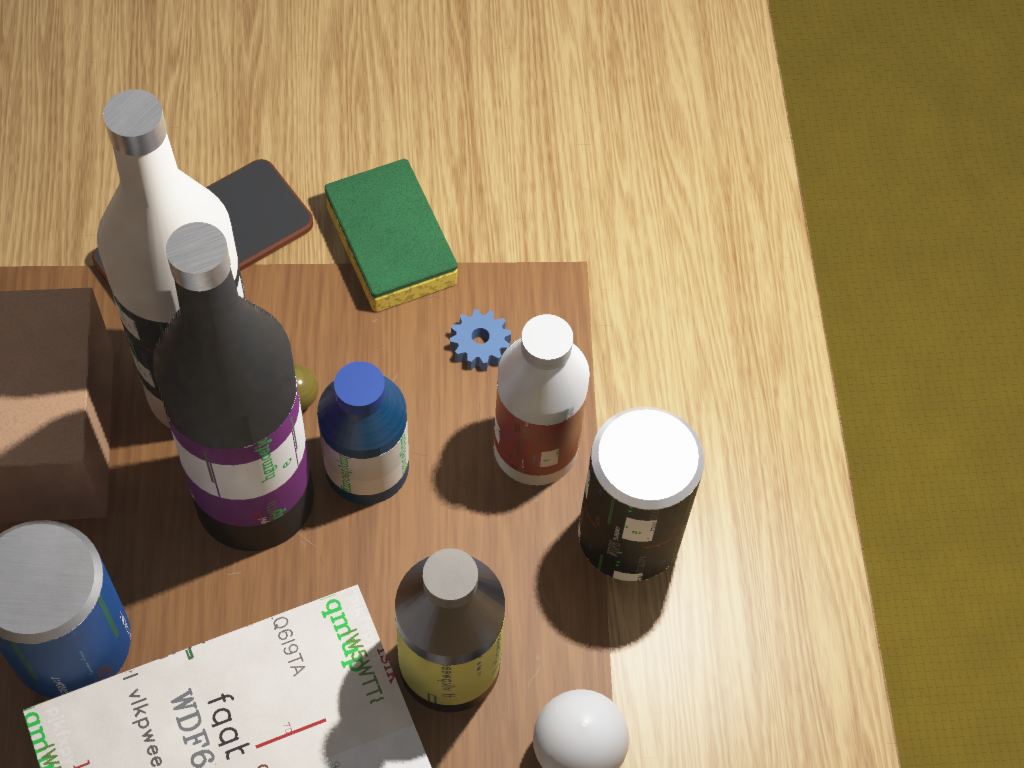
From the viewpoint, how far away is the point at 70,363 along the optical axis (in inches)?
42.59

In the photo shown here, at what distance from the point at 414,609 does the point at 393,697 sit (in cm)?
9.1

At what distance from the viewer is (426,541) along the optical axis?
112.6cm

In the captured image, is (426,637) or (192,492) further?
(192,492)

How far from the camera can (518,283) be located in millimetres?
1217

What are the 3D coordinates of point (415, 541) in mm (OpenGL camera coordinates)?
(-62, -100, -1125)

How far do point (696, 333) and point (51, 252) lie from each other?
17.61 inches

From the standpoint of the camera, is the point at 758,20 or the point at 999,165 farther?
the point at 999,165

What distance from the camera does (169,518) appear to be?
1.13 m

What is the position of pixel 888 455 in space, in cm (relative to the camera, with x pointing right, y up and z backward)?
(42.8, -8.1, -200.8)

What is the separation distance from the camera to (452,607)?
0.96 meters

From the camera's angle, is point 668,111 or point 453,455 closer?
point 453,455

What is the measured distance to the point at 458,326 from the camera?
118.5cm

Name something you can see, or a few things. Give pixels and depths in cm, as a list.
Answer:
- ball [581,732]: 101.3 cm

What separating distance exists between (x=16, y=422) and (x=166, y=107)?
314 mm

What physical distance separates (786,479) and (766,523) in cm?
3.5

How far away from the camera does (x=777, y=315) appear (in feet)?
3.98

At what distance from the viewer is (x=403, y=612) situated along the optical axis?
3.235 ft
